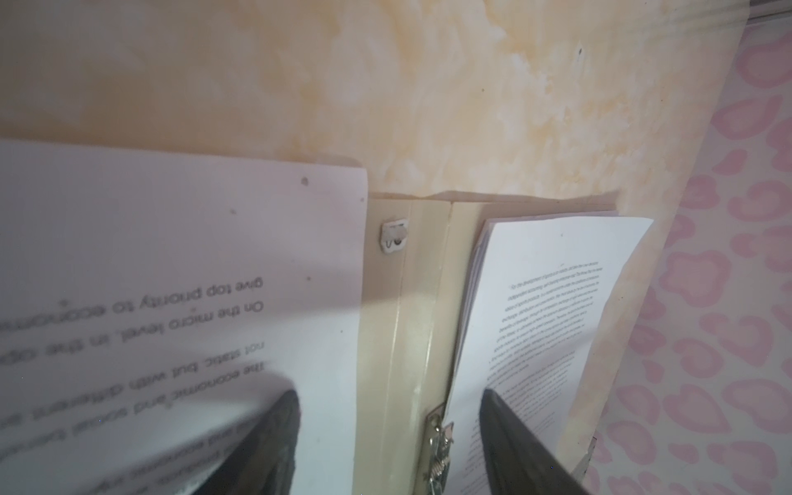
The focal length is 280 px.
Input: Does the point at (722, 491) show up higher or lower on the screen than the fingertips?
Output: Lower
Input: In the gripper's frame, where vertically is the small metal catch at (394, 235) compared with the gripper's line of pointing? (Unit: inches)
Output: Up 1.9 inches
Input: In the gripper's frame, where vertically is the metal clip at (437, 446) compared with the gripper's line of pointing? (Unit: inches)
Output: Down 2.5 inches
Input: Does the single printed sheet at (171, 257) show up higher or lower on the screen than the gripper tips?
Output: Higher
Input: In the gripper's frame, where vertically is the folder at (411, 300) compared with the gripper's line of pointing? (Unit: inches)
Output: Up 0.9 inches
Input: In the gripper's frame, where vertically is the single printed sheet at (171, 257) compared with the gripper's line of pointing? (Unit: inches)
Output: Up 2.3 inches
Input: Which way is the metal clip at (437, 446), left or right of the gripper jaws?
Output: Right
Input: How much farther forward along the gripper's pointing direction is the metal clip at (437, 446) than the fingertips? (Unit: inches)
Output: 0.9 inches
